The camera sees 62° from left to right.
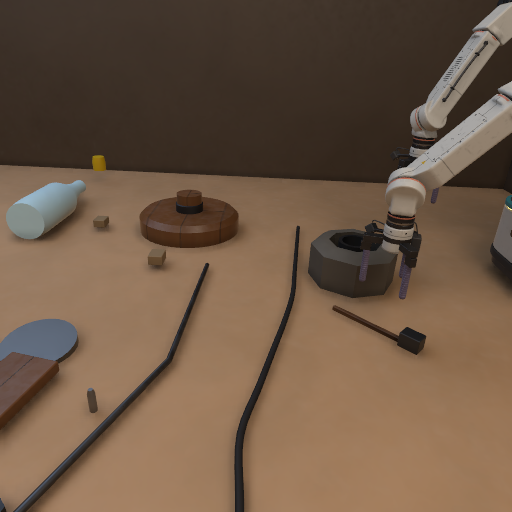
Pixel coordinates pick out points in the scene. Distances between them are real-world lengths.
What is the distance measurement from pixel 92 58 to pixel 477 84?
6.773 feet

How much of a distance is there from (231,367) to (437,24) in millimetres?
2088

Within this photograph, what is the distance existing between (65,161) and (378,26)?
6.217 feet

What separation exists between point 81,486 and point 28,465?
0.367 feet

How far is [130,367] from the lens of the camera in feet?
3.216

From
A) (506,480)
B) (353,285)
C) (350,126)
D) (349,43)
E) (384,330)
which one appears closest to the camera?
(506,480)

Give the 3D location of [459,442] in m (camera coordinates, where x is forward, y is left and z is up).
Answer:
(0.824, -0.395, -0.362)

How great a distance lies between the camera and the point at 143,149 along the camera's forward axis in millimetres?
2480

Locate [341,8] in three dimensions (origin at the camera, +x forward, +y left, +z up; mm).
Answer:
(2139, -431, 1246)

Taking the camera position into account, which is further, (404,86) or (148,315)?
(404,86)

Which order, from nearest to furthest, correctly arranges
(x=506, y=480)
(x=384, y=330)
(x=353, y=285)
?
(x=506, y=480)
(x=384, y=330)
(x=353, y=285)

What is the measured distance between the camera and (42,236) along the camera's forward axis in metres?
1.628

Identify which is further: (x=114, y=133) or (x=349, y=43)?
(x=114, y=133)

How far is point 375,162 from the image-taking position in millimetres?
2464

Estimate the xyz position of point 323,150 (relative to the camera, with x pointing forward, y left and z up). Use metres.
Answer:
(2.445, -0.388, 0.607)

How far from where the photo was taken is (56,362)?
0.932 meters

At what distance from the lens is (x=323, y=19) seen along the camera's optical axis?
2.163 metres

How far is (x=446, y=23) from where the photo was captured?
7.057ft

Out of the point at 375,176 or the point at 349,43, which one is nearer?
the point at 349,43

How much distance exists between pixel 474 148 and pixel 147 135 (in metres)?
1.946

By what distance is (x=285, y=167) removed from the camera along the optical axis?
98.23 inches

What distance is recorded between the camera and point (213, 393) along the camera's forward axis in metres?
0.916

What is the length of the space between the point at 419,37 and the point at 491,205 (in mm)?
942
